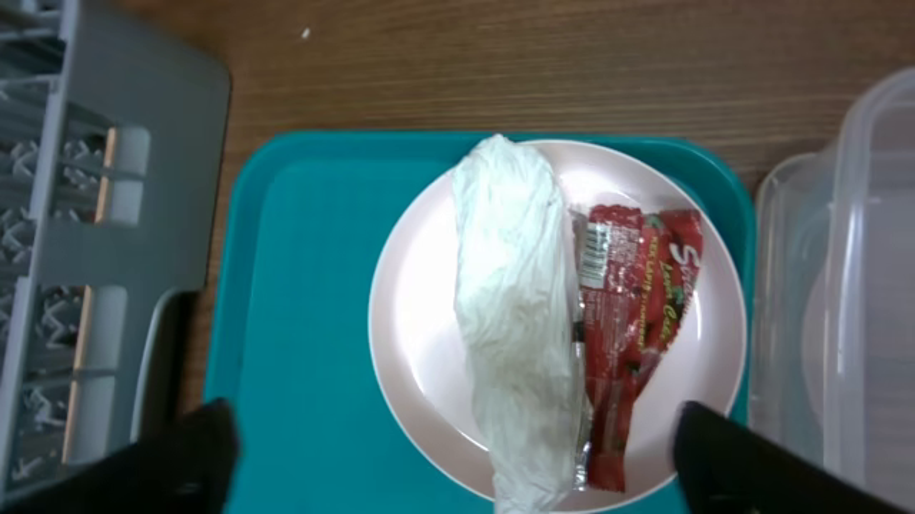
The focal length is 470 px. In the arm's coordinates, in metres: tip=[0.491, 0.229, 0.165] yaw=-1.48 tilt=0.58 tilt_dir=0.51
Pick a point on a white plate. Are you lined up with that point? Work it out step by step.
White plate: pixel (415, 329)
Where the gripper would land: (527, 353)
Offset right in the picture ≈ -0.063 m
Offset up in the picture ≈ 0.010 m
Picture right, in the arm's axes = (cos(yaw), sin(yaw)) = (cos(-1.48), sin(-1.48)) = (0.091, -0.996)
Picture up, in the arm's axes = (-sin(yaw), cos(yaw)) = (0.996, 0.091)
Move = offset right * picture right + offset up * picture up = -0.063 * (0.091, -0.996) + 0.010 * (0.996, 0.091) = (0.004, 0.064) m
New position = tip + move = (0.491, 0.229) + (0.004, 0.064) = (0.495, 0.293) m
Length of the move = sqrt(0.004^2 + 0.064^2) = 0.064 m
Lined up (within 0.02 m)? 0.064 >= 0.02, so no
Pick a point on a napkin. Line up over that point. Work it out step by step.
Napkin: pixel (511, 329)
Where the gripper would land: (527, 353)
Offset right in the picture ≈ -0.008 m
Offset up in the picture ≈ 0.012 m
Picture right, in the arm's axes = (cos(yaw), sin(yaw)) = (cos(-1.48), sin(-1.48)) = (0.091, -0.996)
Picture up, in the arm's axes = (-sin(yaw), cos(yaw)) = (0.996, 0.091)
Move = offset right * picture right + offset up * picture up = -0.008 * (0.091, -0.996) + 0.012 * (0.996, 0.091) = (0.011, 0.009) m
New position = tip + move = (0.491, 0.229) + (0.011, 0.009) = (0.502, 0.238) m
Length of the move = sqrt(0.011^2 + 0.009^2) = 0.014 m
Already lined up (within 0.02 m)? 0.014 < 0.02, so yes
